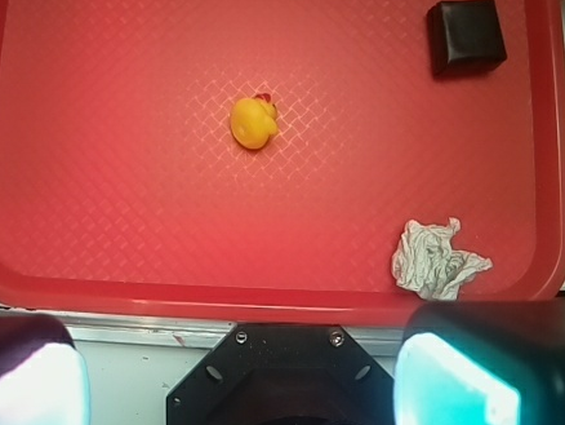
Where in the image can you see the white paper?
Answer: column 436, row 257
Give a pixel on the small black block, and its distance along the optical axis in inches.
Answer: column 466, row 35, 11.4 in
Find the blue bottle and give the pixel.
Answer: No blue bottle visible.
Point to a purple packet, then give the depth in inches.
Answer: Purple packet not found.
Estimate how far from the lens the spot at pixel column 554, row 225 is.
Answer: 11.7 in.
